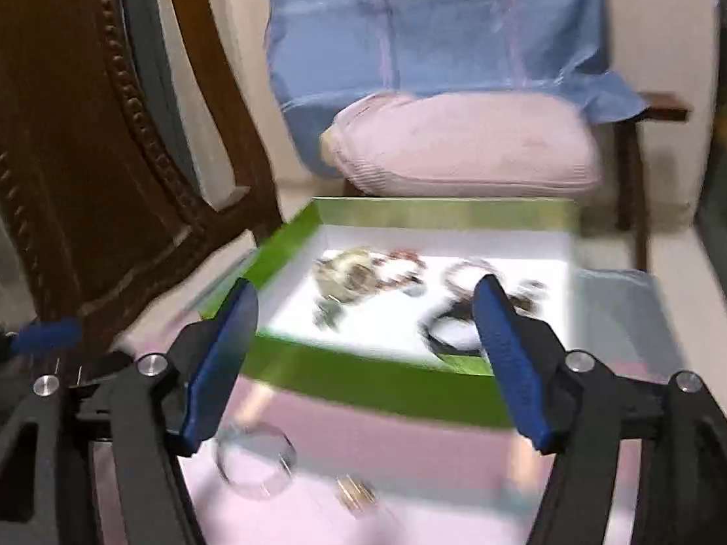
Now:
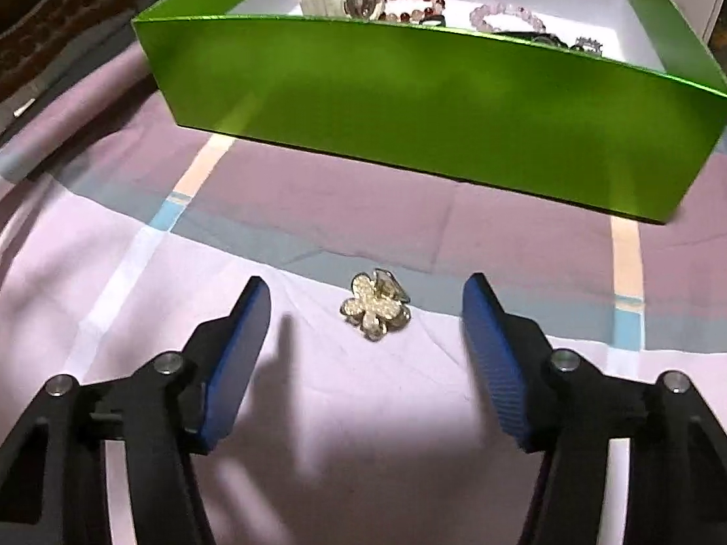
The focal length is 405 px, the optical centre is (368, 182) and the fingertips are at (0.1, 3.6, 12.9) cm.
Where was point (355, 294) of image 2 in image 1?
[339, 487]
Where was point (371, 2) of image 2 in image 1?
[368, 278]
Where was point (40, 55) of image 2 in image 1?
[129, 316]
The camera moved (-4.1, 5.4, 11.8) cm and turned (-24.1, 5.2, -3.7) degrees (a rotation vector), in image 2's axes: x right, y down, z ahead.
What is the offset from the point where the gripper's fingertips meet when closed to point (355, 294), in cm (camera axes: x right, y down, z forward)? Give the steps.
In image 1: (339, 487)
Lens distortion: too large to triangulate
Estimated depth ≈ 13.5 cm
Right of the camera = (x - centre x) × depth / focal length = (355 - 368) × 13.5 / 405 = -0.4 cm
Down from the camera = (y - centre y) × depth / focal length = (294 - 182) × 13.5 / 405 = 3.7 cm
From the fingertips = (right, down, depth) - fingertips = (-0.4, 3.7, 13.5) - (0.1, 3.6, 12.9) = (-0.5, 0.1, 0.6) cm
If I closed now, would that point be between the fingertips? maybe
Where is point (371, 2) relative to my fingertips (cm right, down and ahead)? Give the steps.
In image 1: (368, 278)
Lens distortion: too large to triangulate
Estimated depth ≈ 26.7 cm
Right of the camera ≈ 0.2 cm
Down from the camera ≈ -12.7 cm
From the fingertips = (right, down, depth) - fingertips = (0.2, -12.7, 26.7) - (0.1, 3.6, 12.9) = (0.1, -16.3, 13.8) cm
If I closed now, would that point be between the fingertips? no
